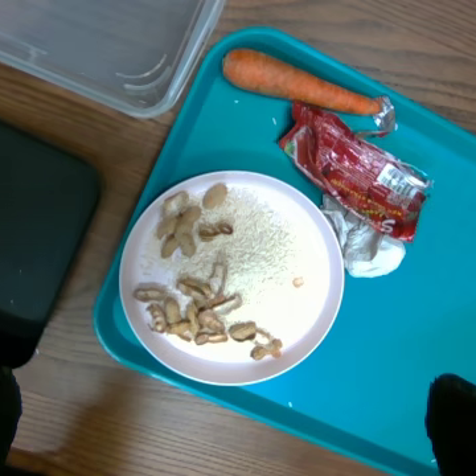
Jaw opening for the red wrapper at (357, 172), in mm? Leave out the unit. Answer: 54
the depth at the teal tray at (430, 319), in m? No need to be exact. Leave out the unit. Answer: 0.39
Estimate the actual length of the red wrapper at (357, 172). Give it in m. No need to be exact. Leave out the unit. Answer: 0.12
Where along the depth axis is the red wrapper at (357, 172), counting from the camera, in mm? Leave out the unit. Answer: 346
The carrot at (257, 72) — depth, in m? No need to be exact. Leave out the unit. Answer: 0.32
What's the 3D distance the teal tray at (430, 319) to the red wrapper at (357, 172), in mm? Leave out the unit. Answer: 159
